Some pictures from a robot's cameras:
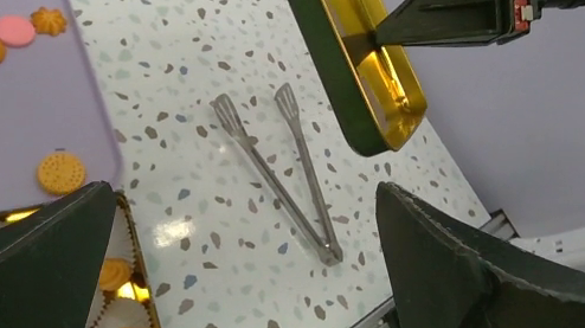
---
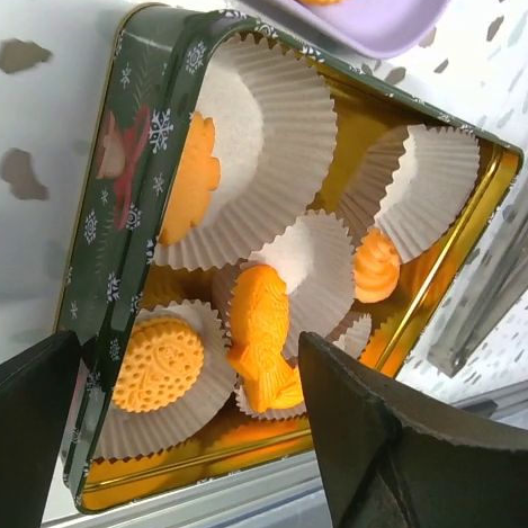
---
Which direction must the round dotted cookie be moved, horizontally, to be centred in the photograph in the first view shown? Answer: Right
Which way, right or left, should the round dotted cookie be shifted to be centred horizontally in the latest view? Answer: Right
